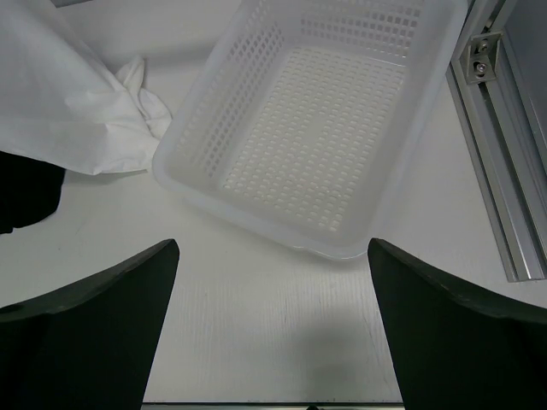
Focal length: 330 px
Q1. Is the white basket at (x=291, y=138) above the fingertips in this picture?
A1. Yes.

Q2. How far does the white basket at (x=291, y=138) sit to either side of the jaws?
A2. 0.026 m to the right.

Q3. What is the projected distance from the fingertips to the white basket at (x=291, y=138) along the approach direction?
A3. About 0.297 m.

